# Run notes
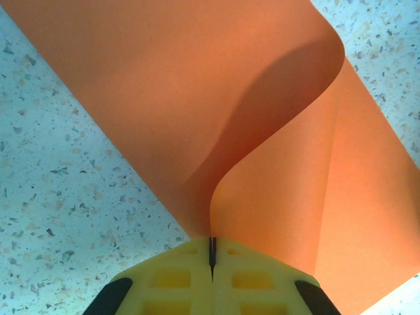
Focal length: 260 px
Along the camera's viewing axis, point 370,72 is 0.10 metres out.
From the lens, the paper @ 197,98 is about 0.10 metres away.
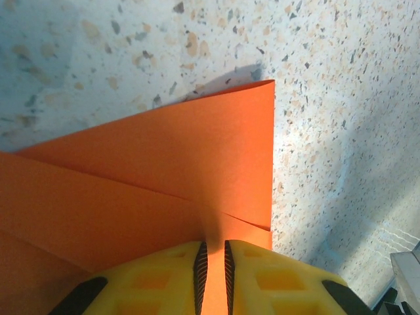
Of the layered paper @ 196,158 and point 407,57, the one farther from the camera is point 407,57.
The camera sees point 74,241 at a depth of 0.06 metres.
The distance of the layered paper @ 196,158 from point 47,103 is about 0.04 metres.
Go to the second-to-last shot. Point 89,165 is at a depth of 0.10 metres.
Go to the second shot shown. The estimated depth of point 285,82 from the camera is 0.09 metres.
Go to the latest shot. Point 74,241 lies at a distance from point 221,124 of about 0.05 metres.
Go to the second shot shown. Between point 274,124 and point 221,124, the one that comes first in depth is point 221,124.
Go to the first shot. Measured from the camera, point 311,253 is 0.11 metres away.
